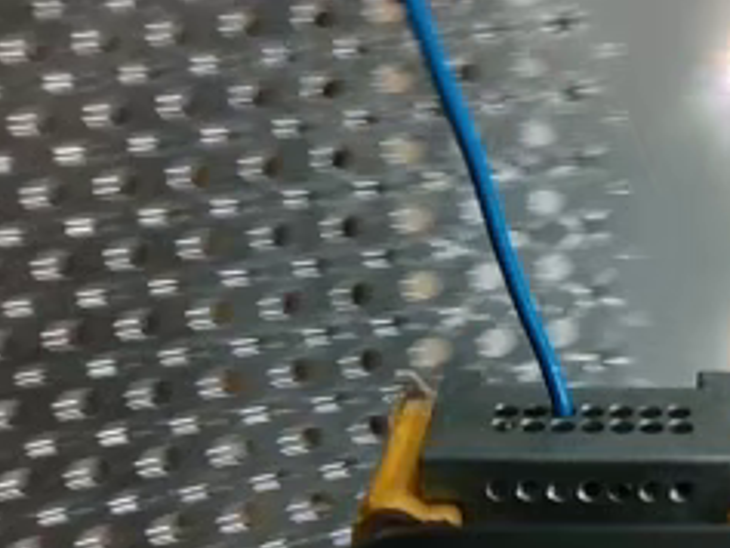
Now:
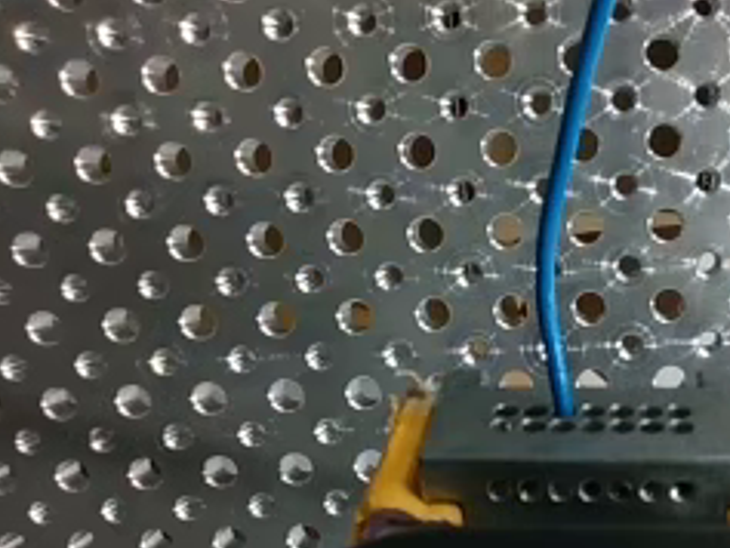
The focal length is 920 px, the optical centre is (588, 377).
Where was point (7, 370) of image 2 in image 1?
out of view
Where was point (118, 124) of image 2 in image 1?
out of view
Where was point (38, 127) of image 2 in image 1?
out of view
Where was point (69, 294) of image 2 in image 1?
out of view
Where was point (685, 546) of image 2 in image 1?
on the gripper
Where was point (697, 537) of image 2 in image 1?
on the gripper
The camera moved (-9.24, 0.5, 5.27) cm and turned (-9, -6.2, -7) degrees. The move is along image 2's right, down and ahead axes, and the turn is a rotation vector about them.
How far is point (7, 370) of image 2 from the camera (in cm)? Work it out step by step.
Same point in image 1: out of view, so can't triangulate
Depth by eye ≈ 24.3 cm
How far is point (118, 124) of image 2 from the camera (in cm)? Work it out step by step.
Same point in image 1: out of view, so can't triangulate
Depth by eye ≈ 22.7 cm
